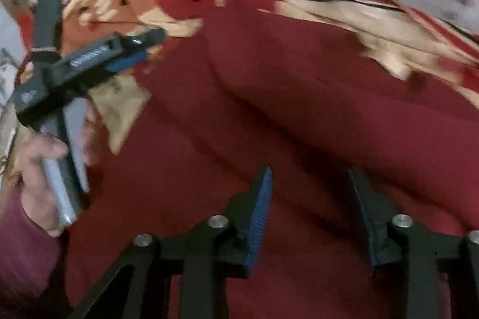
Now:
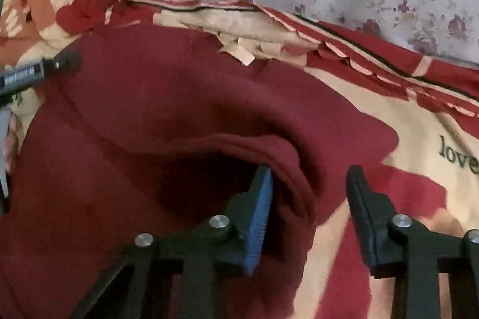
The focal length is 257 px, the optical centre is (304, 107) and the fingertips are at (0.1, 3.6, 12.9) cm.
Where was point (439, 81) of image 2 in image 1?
out of view
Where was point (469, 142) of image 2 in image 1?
out of view
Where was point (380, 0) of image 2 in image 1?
out of view
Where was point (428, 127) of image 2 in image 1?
out of view
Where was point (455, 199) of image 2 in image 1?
out of view
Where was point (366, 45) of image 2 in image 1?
out of view
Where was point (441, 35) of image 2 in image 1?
out of view
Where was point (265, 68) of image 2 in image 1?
[425, 88]
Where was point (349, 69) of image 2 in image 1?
out of view
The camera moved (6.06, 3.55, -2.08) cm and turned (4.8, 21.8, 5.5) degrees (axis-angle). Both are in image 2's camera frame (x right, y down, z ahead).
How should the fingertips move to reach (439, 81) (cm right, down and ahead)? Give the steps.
Same point in image 1: out of view, so can't triangulate
Estimated depth ≈ 28.0 cm
Right of the camera ≈ 16.5 cm
Down from the camera ≈ -3.1 cm
Offset = (right, down, depth) − fingertips = (16.5, -3.1, 28.0) − (0.1, 3.6, 12.9) = (16.4, -6.7, 15.1) cm
Between the fingers? no
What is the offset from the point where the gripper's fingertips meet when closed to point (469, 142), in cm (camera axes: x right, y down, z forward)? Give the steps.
Same point in image 1: out of view, so can't triangulate
Estimated depth ≈ 23.6 cm
Right of the camera ≈ 18.0 cm
Down from the camera ≈ 3.8 cm
Offset = (right, down, depth) − fingertips = (18.0, 3.8, 23.6) − (0.1, 3.6, 12.9) = (17.9, 0.2, 10.7) cm
Between the fingers? no
